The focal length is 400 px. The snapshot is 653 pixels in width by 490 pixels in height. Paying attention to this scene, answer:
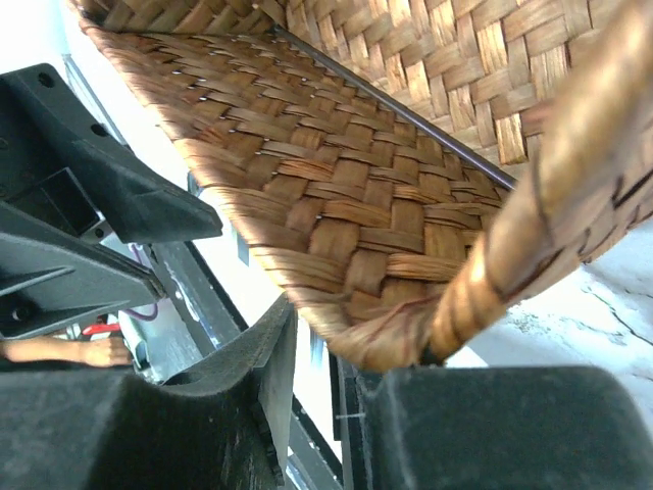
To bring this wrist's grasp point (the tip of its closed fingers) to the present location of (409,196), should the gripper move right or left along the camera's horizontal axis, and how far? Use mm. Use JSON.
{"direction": "right", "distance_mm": 25}

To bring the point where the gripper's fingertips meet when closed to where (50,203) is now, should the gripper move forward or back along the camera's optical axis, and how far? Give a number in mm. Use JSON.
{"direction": "forward", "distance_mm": 57}

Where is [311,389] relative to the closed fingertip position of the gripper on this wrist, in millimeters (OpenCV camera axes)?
(-6, 71, 108)

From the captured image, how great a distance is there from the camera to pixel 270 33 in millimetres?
170

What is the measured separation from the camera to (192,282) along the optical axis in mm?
408

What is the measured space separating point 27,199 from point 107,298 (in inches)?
2.99

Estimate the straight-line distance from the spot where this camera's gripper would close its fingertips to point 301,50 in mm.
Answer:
101

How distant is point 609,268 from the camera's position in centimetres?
10.1

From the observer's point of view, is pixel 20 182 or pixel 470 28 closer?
pixel 470 28

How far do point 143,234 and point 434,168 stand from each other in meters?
0.18

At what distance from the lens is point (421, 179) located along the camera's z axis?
10.6cm

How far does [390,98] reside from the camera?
139mm

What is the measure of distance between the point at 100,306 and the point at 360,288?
149 mm

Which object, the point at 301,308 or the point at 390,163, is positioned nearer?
the point at 301,308

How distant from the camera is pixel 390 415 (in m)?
0.03

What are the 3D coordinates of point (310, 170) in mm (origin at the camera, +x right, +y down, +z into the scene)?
(-4, -18, 95)

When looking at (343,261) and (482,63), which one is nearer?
(343,261)

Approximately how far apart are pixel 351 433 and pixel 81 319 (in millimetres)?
168

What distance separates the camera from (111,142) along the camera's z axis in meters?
0.21

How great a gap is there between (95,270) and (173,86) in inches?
3.56

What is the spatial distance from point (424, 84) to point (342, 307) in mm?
93

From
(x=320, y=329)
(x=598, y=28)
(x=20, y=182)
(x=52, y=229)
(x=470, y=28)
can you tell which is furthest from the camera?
(x=20, y=182)

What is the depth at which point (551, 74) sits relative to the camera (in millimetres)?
98

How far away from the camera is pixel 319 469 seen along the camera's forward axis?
286 millimetres

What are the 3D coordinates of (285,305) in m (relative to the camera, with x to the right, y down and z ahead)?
(-0.014, 0.018, 0.127)

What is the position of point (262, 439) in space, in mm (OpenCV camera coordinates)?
(-12, 35, 72)

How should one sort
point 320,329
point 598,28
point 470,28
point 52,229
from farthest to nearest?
point 52,229
point 470,28
point 598,28
point 320,329
